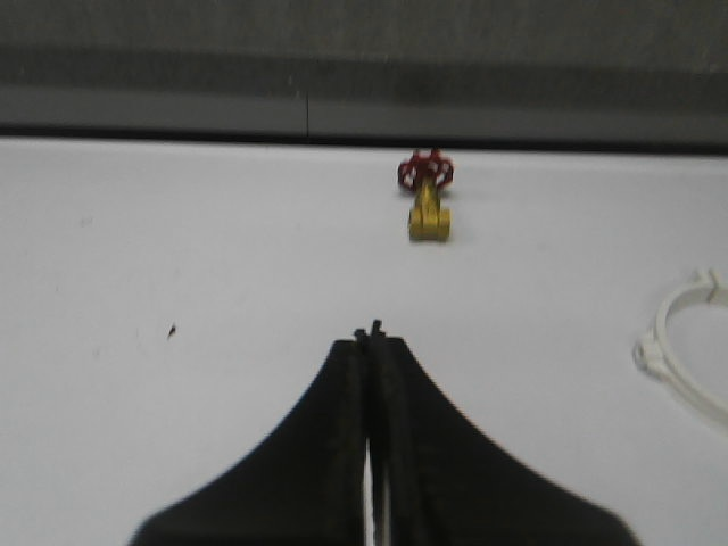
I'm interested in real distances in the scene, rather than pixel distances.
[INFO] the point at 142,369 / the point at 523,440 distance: 26.1 centimeters
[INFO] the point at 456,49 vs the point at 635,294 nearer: the point at 635,294
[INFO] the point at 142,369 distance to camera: 39.0 centimeters
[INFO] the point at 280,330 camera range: 41.8 centimeters
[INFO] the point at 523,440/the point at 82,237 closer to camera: the point at 523,440
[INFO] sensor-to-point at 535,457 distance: 35.2 centimeters
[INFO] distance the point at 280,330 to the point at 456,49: 30.8 centimeters
